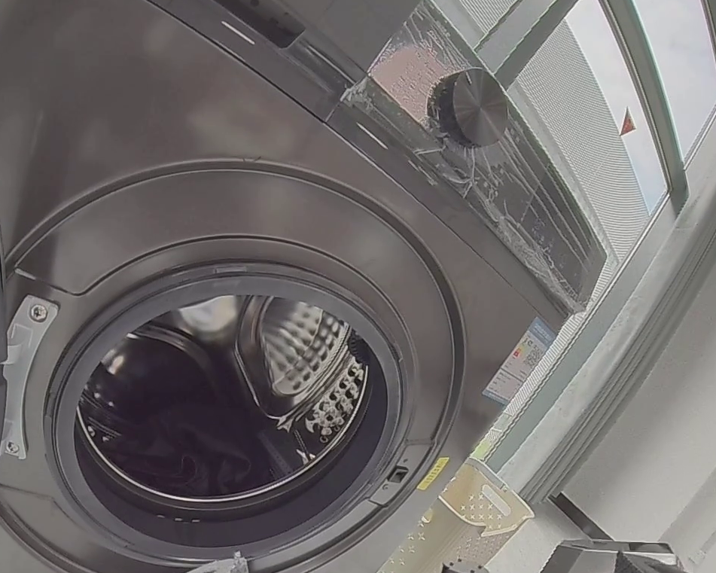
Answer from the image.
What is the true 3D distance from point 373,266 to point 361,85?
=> 5.2 inches
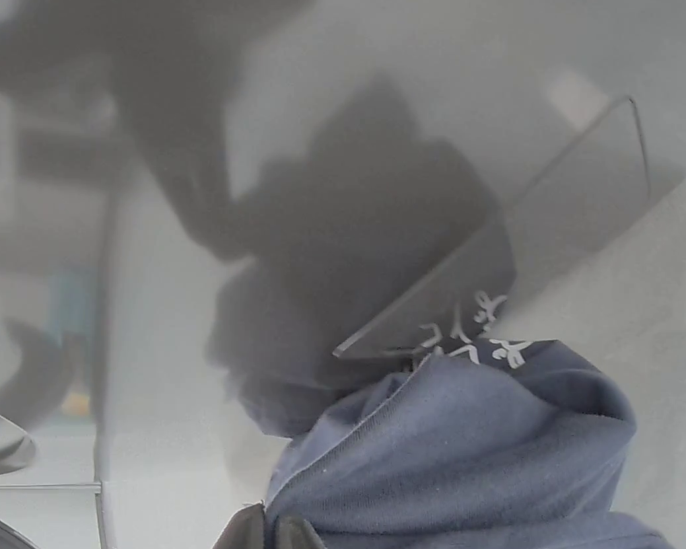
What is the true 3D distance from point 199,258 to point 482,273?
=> 3.7 inches
